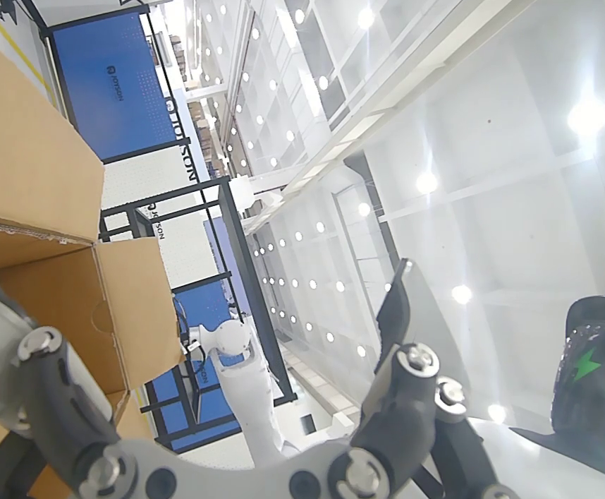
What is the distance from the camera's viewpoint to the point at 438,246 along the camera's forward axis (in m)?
5.224

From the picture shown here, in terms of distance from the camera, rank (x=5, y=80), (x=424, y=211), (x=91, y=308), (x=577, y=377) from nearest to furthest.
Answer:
(x=5, y=80)
(x=91, y=308)
(x=577, y=377)
(x=424, y=211)

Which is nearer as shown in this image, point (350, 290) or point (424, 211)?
point (424, 211)

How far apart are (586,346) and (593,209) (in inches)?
174.97

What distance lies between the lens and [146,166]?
3100 millimetres

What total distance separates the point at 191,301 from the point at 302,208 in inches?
170.20

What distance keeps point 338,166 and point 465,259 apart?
9.175 ft

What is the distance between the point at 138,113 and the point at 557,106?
14.818ft

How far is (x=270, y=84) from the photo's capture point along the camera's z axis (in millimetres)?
5771

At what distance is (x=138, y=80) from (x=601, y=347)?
377.8cm

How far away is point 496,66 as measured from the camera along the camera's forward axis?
4524 mm

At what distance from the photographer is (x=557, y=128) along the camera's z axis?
4.142 m

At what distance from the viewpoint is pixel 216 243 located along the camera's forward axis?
318.7 centimetres

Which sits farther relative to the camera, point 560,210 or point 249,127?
point 249,127

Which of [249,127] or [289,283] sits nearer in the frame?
[249,127]

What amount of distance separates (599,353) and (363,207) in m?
5.854

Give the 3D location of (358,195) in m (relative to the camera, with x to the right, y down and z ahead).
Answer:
(0.983, -0.970, 6.330)

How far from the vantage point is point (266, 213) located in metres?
6.678

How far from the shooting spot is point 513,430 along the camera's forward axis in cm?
49.3

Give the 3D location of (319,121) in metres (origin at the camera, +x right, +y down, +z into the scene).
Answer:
(0.277, -2.139, 5.791)

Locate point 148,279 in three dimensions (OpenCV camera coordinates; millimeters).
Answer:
(-247, 50, 512)

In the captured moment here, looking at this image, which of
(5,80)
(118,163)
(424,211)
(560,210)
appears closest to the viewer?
(5,80)

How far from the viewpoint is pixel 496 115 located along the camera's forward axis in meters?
4.576
